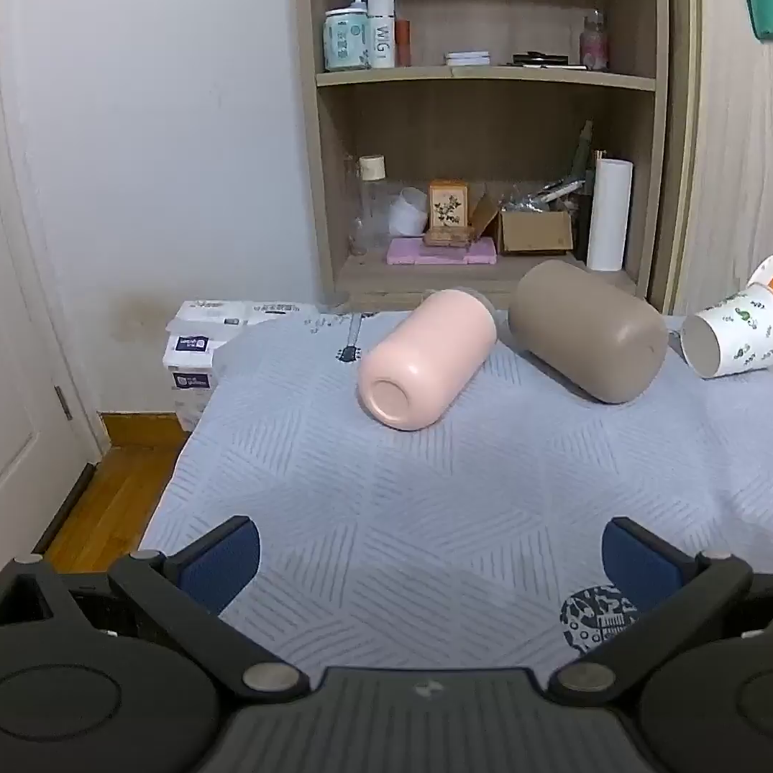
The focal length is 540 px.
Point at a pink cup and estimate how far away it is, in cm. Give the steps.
Location: (412, 376)
Endpoints: (398, 326), (460, 391)
Size in pixels = √((460 - 398)² + (391 - 326)²) = 90 px
Actual size ≈ 5.7 cm
Distance = focal length · actual size / size in pixels = 540 · 5.7 / 90 = 34.2 cm
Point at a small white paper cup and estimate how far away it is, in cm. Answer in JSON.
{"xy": [743, 334], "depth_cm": 36.4}
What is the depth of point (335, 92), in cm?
72.0
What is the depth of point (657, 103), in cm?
60.4
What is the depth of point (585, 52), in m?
0.776
